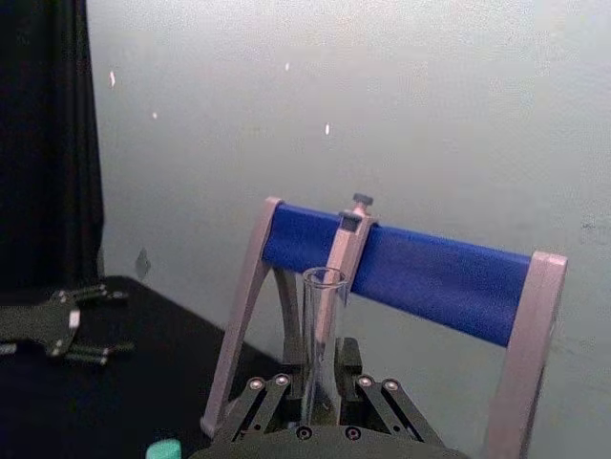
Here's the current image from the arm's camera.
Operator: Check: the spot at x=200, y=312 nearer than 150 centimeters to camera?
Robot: Yes
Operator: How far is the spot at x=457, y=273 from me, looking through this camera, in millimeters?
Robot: 295
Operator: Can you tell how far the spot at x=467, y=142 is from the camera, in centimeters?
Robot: 39.2
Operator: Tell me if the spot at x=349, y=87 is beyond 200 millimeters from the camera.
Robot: Yes
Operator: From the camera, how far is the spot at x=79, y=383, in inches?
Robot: 19.4
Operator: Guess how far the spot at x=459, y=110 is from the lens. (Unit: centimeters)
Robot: 39.2
